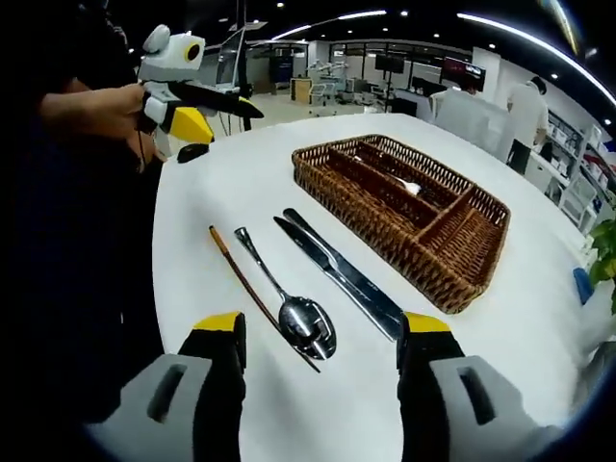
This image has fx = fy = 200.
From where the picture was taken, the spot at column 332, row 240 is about 26.4 centimeters away.
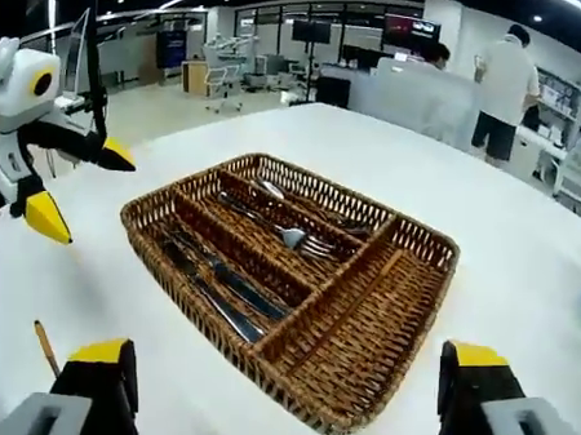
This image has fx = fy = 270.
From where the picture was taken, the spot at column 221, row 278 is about 28.5 centimeters away.
